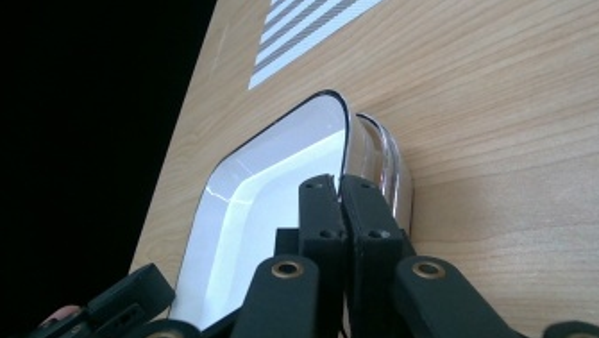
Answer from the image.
[request] What's the distance to point (197,256) from the camera position? Use a full sentence.
[reply] Relative to the camera, point (197,256) sits at a depth of 23.0 cm.
[request] How far away does point (406,217) sit from the point where this was shot? Use a full sentence.
[reply] The distance between the lens and point (406,217) is 14.3 cm.
[request] From where the camera sits, does point (260,22) lie nearer than point (446,265)? (yes/no)
[reply] no
[request] What's the distance to point (539,104) from the camera position? Use a full sentence.
[reply] Point (539,104) has a depth from the camera of 12.5 cm.
[request] For this image, determine the depth of point (567,229). Use a full sentence.
[reply] In this image, the depth of point (567,229) is roughly 10.5 cm.
[request] What distance separates point (197,256) from point (567,229)? Use a full sentence.
[reply] The Euclidean distance from point (197,256) to point (567,229) measures 18.7 cm.
[request] What's the distance from my viewpoint to point (596,2)? Use a full sentence.
[reply] In camera coordinates, point (596,2) has a depth of 12.2 cm.
[request] Can you measure point (596,2) to point (406,217)? Use a full sentence.
[reply] distance from point (596,2) to point (406,217) is roughly 9.1 cm
